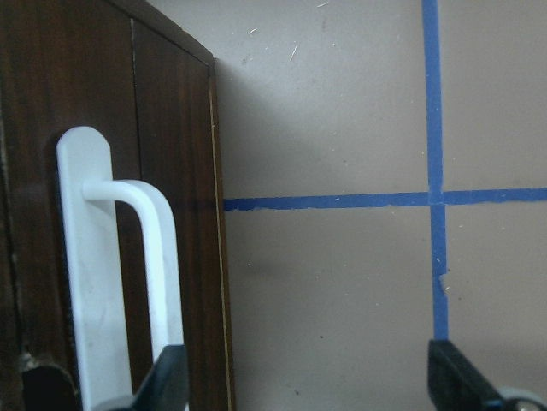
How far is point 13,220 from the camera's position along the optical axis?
0.13m

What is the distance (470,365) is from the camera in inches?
4.86

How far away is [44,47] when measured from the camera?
0.462 ft

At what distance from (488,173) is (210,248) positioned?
0.20 metres

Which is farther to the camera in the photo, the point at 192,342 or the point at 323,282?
the point at 323,282

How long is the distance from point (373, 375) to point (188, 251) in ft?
0.55

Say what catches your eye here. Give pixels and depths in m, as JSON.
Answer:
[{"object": "white bar handle", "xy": [93, 283], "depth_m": 0.154}]

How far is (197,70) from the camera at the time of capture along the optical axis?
27.4 centimetres

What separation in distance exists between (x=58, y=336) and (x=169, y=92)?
5.79 inches

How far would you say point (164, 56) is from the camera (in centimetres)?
22.8

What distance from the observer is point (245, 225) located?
1.023 feet

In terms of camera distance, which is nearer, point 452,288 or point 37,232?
point 37,232

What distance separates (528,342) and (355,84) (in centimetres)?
21.6

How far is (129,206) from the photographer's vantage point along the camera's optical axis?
183 mm

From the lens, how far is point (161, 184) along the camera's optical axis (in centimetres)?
22.1

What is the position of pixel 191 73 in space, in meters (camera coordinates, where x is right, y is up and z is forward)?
(-0.055, 0.089, 0.263)

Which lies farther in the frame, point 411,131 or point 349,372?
point 349,372

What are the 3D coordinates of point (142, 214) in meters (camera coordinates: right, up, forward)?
(-0.049, -0.003, 0.147)
